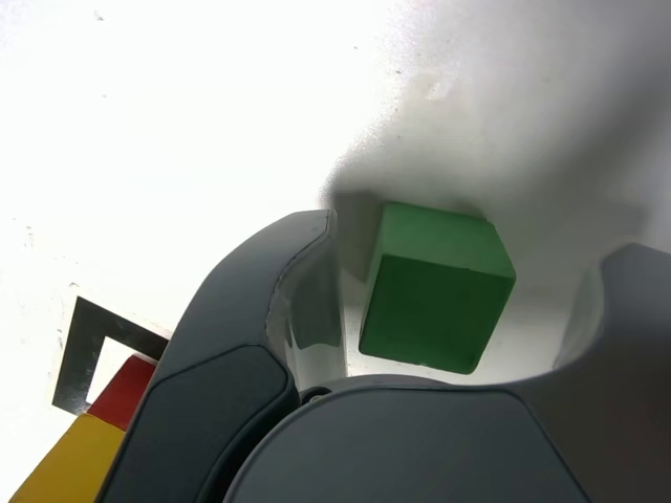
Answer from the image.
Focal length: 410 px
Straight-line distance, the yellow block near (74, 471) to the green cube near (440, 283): 16.9cm.
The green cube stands 4.0cm high.
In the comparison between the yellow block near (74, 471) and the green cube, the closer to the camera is the green cube.
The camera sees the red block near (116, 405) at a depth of 19.1cm.
